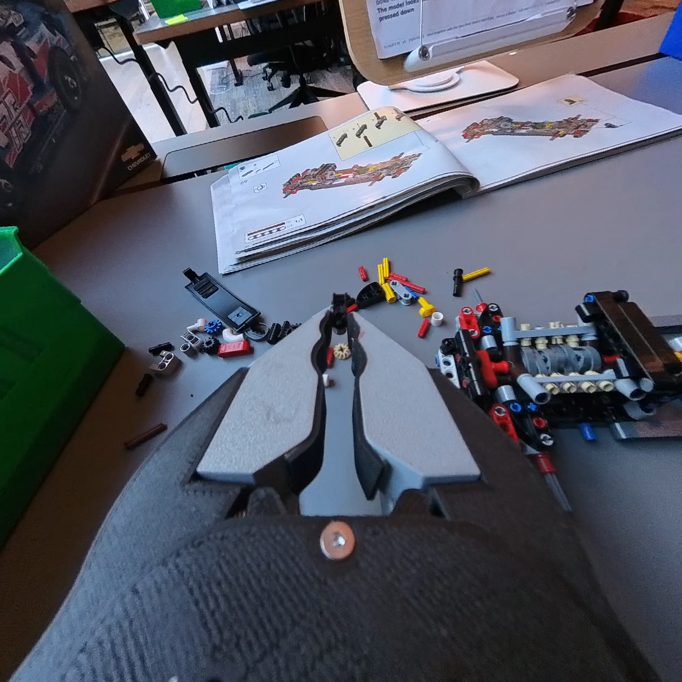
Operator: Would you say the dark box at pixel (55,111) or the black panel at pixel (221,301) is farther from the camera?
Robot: the dark box
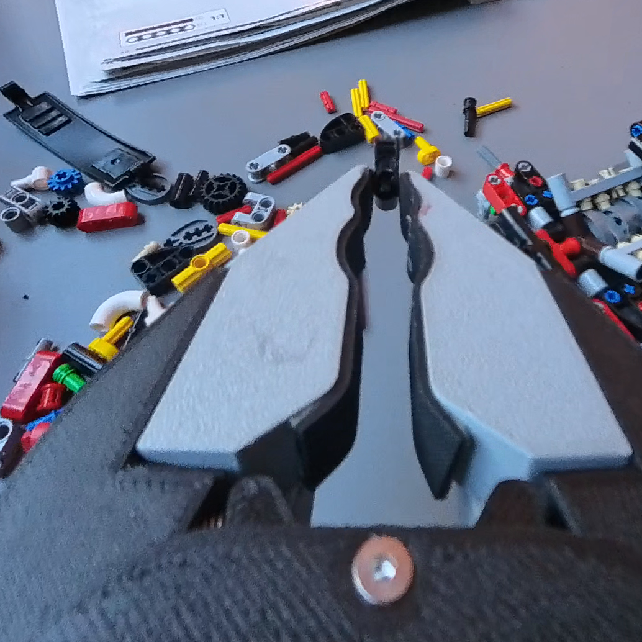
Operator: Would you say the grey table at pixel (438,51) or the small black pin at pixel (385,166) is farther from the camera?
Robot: the grey table
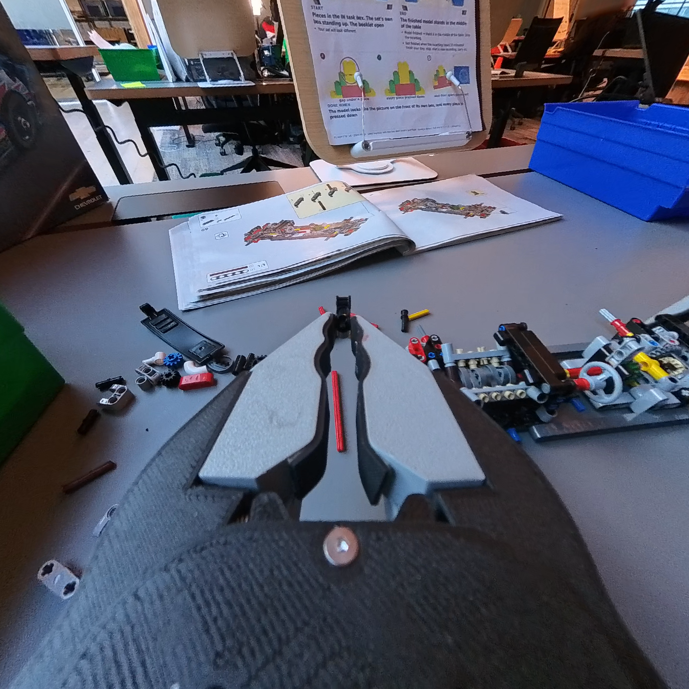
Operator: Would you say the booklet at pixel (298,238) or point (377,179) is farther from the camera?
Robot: point (377,179)
